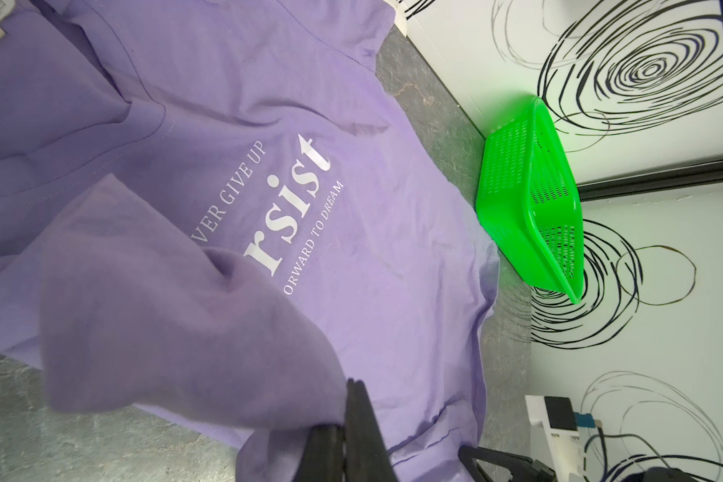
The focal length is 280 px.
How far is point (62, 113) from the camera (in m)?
0.162
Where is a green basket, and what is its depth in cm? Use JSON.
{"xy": [526, 203], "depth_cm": 41.9}
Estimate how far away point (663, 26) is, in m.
0.386
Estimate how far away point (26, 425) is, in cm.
14.3
